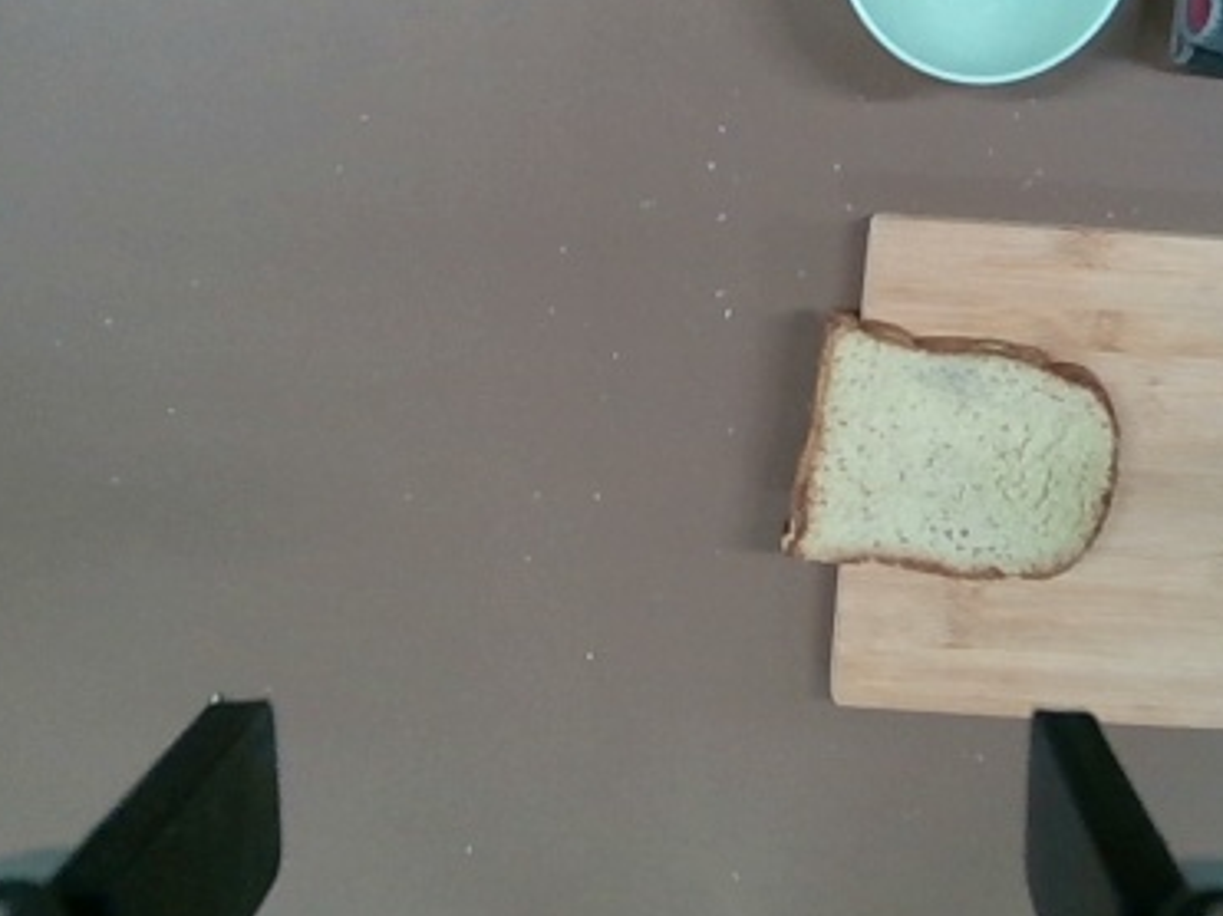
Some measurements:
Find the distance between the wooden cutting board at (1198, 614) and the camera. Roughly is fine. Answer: Approx. 60 centimetres
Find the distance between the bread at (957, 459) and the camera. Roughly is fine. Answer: Approx. 57 centimetres
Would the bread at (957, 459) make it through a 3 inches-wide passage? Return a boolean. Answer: False
